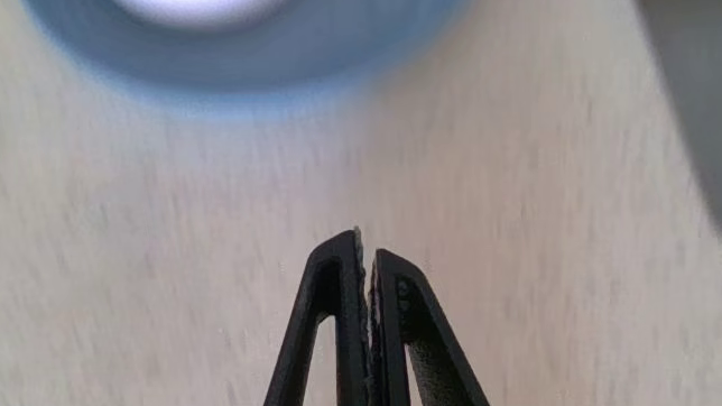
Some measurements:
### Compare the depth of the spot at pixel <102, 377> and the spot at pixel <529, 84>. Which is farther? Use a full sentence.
Of the spot at pixel <102, 377> and the spot at pixel <529, 84>, the one sitting further away is the spot at pixel <529, 84>.

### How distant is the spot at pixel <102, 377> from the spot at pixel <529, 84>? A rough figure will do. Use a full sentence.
Measured in 3D, the distance from the spot at pixel <529, 84> to the spot at pixel <102, 377> is 8 inches.

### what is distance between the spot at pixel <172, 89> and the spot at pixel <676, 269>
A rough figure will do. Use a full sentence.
The 3D distance between the spot at pixel <172, 89> and the spot at pixel <676, 269> comes to 8 inches.

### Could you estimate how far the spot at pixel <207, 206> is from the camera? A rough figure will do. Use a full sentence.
The distance between the camera and the spot at pixel <207, 206> comes out to 11 inches.

